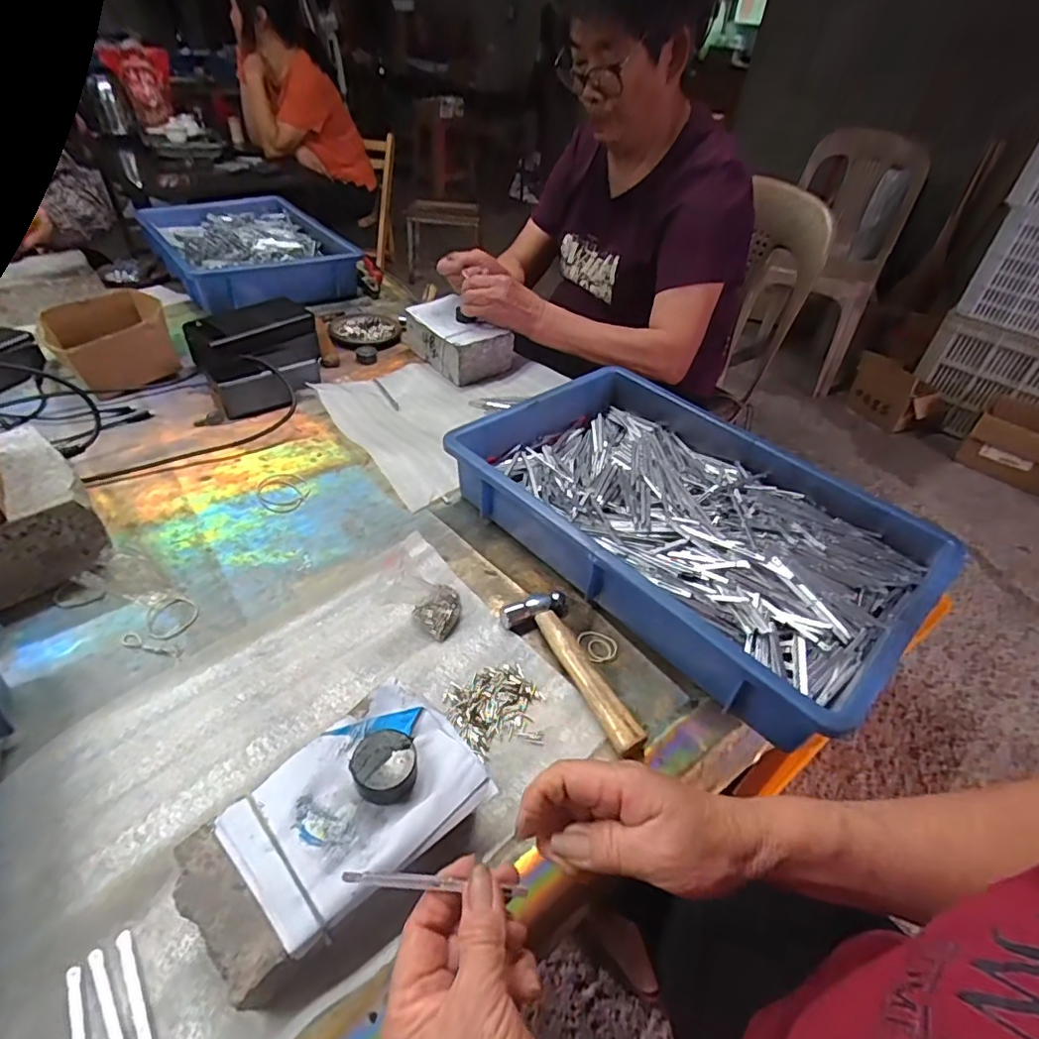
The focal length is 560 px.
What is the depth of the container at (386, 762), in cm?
34.0
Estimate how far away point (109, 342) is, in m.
0.691
